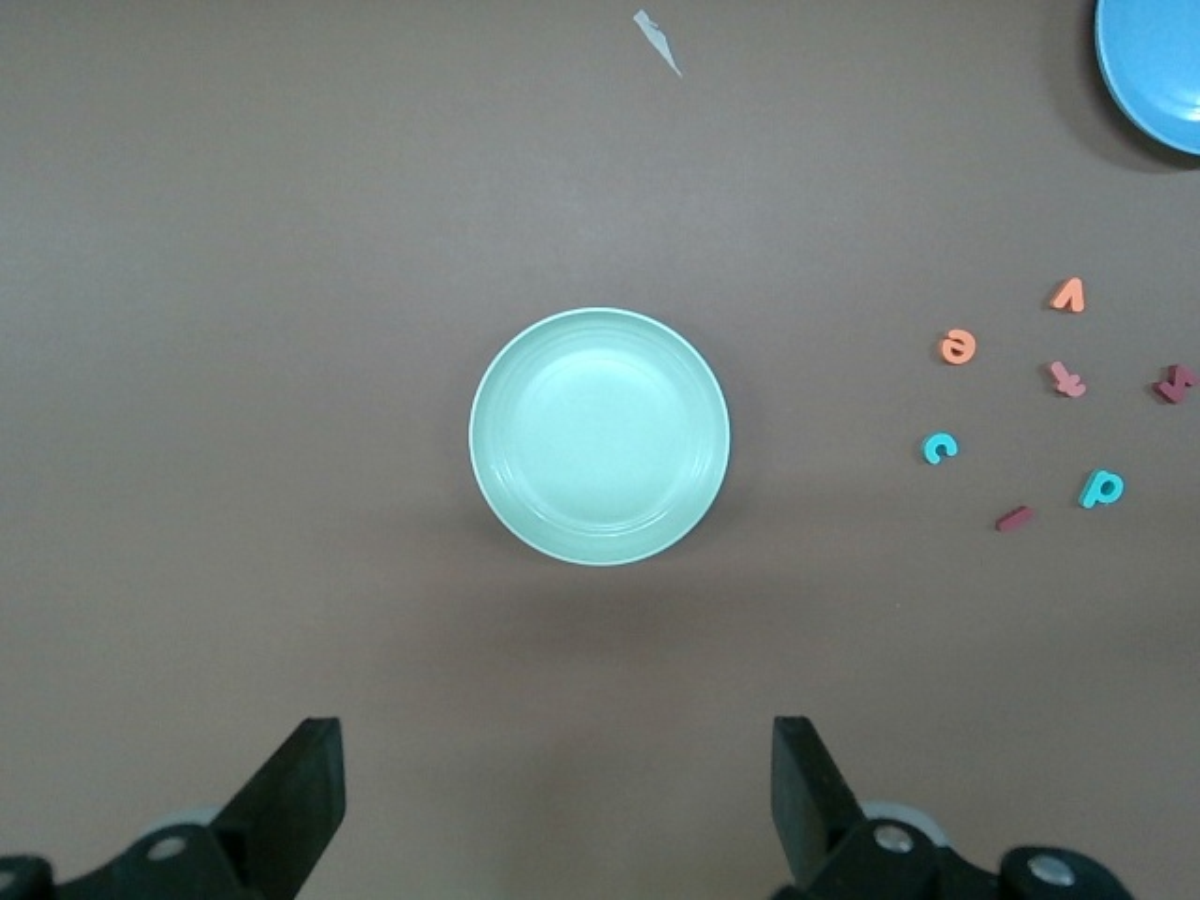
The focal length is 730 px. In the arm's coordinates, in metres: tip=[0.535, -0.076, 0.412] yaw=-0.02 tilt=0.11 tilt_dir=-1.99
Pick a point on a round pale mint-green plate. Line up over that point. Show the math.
Round pale mint-green plate: pixel (597, 413)
Where the gripper would land: (615, 437)
Gap right in the picture ~ -0.014 m
Gap up in the picture ~ 0.020 m
Picture right, in the arm's axes = (cos(yaw), sin(yaw)) = (cos(-0.02), sin(-0.02)) = (1.000, -0.020)
Picture up, in the arm's axes = (-sin(yaw), cos(yaw)) = (0.020, 1.000)
Move = gap right * picture right + gap up * picture up = -0.014 * (1.000, -0.020) + 0.020 * (0.020, 1.000) = (-0.014, 0.020) m
Goal = tip + move = (0.535, -0.076) + (-0.014, 0.020) = (0.521, -0.056) m
Length of the move = sqrt((-0.014)**2 + 0.020**2) = 0.024 m
Lined up before the move (within 0.02 m)? 0.024 >= 0.02, so no
